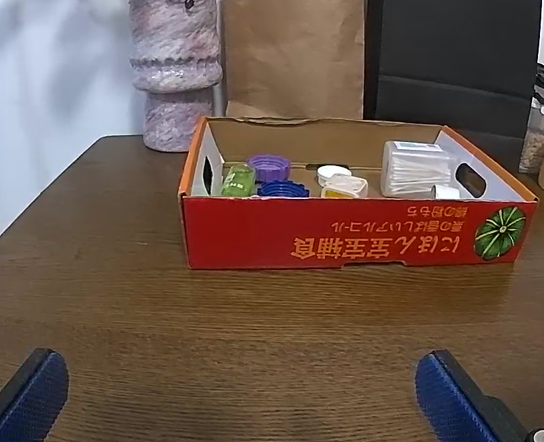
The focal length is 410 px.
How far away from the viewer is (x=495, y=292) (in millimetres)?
326

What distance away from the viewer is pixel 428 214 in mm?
326

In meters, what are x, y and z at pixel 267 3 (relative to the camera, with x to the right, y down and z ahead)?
(-0.002, -0.308, 0.528)

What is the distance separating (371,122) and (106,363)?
422 mm

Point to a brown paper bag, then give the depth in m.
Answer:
[294, 47], 0.546 m

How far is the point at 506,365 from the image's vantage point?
0.252 metres

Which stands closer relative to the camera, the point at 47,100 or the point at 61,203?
the point at 61,203

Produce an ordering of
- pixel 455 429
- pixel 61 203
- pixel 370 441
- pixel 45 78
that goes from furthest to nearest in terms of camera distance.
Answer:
pixel 45 78 > pixel 61 203 > pixel 370 441 > pixel 455 429

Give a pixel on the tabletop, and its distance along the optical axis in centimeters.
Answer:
(244, 342), 27.3 centimeters

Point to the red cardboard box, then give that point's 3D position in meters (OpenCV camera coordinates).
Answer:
[351,235], at (0.064, 0.011, 0.330)

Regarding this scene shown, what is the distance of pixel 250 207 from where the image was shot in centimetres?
30.9

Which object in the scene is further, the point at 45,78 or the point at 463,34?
the point at 45,78

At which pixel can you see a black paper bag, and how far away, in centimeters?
(455, 41), 48.9 centimeters

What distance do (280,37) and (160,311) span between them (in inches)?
16.62

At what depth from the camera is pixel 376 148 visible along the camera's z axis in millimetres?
532

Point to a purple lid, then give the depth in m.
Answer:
(268, 168), 0.477 m

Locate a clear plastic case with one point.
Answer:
[415, 168]

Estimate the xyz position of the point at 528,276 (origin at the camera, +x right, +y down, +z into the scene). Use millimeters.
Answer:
(254, 53, 347)

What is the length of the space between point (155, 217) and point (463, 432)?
38.1cm

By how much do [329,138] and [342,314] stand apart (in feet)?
0.927

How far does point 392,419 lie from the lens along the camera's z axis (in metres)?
0.220

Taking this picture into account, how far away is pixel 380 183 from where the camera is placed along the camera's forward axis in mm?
507

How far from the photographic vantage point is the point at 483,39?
483 millimetres
